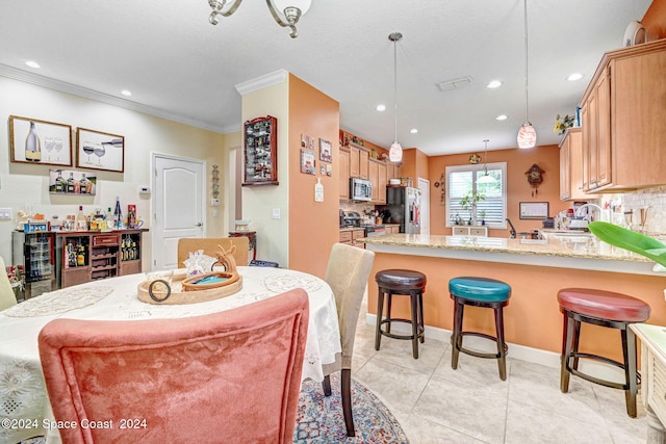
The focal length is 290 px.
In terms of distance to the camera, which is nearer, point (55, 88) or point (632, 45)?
point (632, 45)

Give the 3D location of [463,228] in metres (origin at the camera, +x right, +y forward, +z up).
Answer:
(3.20, 7.13, -0.15)

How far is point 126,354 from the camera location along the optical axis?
1.70 feet

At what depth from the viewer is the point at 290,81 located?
3.19m

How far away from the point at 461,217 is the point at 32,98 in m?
7.84

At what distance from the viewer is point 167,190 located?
175 inches

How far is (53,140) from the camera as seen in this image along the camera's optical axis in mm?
3314

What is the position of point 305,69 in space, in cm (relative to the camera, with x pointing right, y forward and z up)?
(-29, 311, 163)

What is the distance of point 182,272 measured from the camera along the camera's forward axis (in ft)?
5.55

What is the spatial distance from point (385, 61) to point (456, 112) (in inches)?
79.6

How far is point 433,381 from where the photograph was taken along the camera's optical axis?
6.47 feet

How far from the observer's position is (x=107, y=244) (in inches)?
137

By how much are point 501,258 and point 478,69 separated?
2.12 metres

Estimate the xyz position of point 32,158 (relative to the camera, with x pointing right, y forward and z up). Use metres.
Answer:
(-3.28, 3.17, 0.69)

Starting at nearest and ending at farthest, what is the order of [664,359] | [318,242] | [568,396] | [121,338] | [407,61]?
[121,338]
[664,359]
[568,396]
[407,61]
[318,242]

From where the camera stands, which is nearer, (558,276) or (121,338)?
(121,338)

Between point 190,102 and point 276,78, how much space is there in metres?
1.55

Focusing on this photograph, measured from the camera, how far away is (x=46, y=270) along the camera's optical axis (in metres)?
3.11

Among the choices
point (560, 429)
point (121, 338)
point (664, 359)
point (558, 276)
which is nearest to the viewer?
point (121, 338)

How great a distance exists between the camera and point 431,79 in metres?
3.36

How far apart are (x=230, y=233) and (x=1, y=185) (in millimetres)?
2347

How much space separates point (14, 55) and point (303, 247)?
3367 millimetres

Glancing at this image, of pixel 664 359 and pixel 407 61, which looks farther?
pixel 407 61
